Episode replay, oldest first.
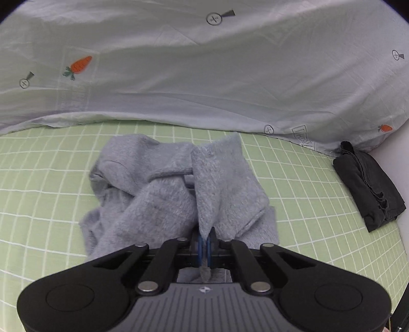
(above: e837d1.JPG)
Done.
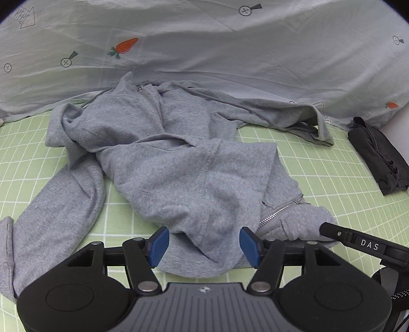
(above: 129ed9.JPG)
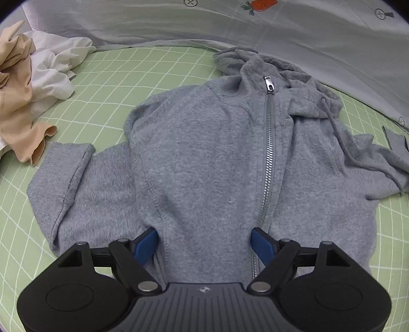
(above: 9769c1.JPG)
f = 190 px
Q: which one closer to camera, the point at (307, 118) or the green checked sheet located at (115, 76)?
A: The point at (307, 118)
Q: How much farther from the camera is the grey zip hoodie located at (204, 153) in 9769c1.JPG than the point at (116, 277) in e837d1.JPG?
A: 0.104 m
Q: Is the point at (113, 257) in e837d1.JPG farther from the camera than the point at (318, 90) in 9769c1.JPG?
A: Nope
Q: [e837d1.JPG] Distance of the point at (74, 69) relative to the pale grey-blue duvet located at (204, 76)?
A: 0.277 m
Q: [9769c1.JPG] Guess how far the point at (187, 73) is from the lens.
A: 0.290 m
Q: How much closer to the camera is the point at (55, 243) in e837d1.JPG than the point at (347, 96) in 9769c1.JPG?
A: 0.112 m
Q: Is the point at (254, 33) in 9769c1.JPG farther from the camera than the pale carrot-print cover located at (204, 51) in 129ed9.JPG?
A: Nope
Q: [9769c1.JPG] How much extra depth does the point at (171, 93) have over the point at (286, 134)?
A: 0.033 m
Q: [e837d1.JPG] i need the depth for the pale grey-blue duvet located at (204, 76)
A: 0.345 m
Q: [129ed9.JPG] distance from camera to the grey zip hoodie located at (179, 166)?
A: 0.226 m
